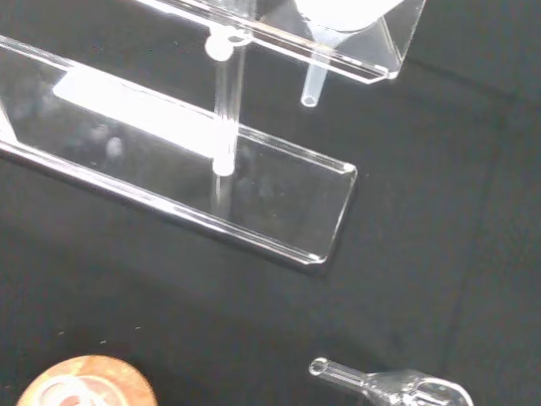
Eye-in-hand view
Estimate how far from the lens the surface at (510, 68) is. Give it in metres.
0.591 metres
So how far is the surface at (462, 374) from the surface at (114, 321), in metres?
0.239 metres
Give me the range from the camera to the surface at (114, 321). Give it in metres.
0.409 metres
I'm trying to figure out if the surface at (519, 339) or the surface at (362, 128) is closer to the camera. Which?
the surface at (519, 339)
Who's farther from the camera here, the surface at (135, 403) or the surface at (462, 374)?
the surface at (462, 374)
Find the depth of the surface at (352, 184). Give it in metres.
0.491 metres
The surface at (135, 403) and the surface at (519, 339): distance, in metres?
0.271 metres
